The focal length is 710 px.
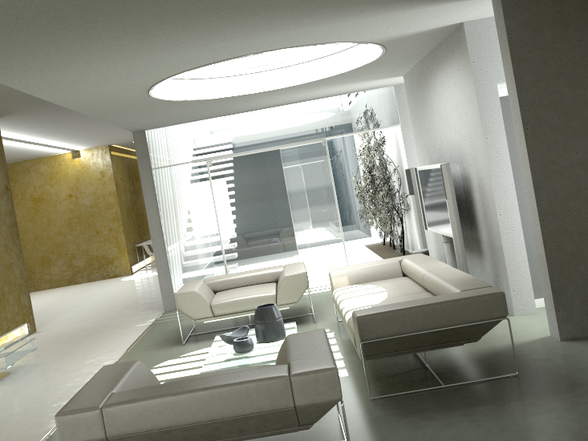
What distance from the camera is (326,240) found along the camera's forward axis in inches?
412

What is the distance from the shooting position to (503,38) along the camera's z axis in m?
5.50

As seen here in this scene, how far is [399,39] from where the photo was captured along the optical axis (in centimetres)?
676

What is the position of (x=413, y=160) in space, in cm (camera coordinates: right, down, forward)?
(174, -88, 1048)

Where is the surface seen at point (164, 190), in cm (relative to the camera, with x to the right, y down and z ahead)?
(-192, -44, 1042)

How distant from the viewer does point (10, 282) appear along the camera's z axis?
32.9 ft

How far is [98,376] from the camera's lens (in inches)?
170

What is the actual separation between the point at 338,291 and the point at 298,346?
283cm

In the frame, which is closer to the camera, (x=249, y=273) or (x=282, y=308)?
(x=282, y=308)

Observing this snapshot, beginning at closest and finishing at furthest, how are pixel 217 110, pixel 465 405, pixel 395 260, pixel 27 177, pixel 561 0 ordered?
pixel 465 405 < pixel 561 0 < pixel 395 260 < pixel 217 110 < pixel 27 177

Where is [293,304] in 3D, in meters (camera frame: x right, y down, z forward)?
(-0.01, 0.91, 7.77)

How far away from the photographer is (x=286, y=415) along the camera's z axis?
3.70 meters

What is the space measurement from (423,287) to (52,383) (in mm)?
3721

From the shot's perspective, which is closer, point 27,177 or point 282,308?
point 282,308

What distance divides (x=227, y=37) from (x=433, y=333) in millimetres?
2609

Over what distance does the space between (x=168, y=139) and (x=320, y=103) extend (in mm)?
2304

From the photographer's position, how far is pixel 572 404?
4204 mm

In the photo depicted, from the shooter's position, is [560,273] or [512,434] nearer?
[512,434]

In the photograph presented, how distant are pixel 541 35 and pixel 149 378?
12.4 feet

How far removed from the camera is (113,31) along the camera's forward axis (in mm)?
4514

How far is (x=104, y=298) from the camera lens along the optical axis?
13513 mm

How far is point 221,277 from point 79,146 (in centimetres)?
942

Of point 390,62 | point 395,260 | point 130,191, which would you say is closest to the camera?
point 395,260
